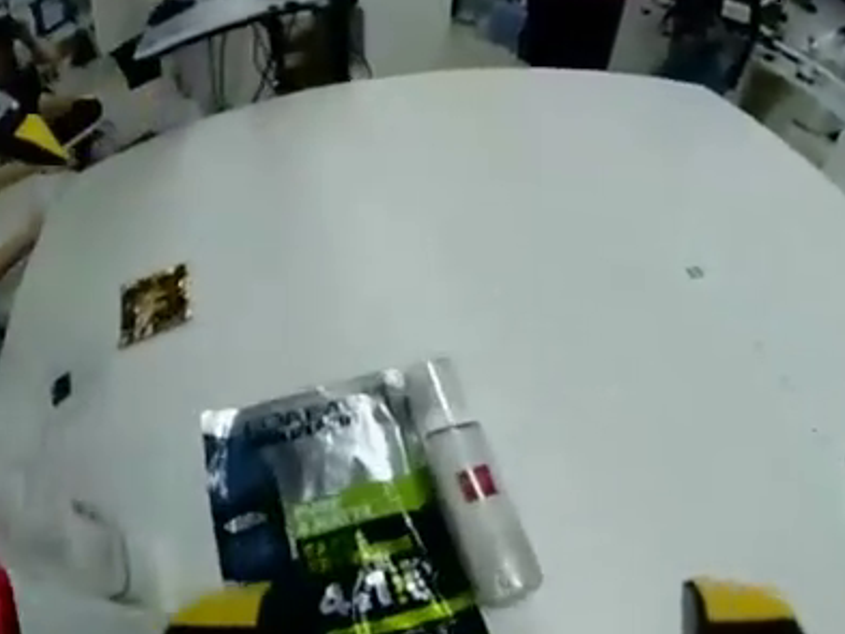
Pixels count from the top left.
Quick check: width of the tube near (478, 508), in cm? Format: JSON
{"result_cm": 2.7}
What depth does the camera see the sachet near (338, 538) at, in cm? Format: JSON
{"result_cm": 19.8}
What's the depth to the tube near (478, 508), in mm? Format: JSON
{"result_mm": 189}
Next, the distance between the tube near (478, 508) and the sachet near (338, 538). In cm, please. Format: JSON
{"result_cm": 7.0}
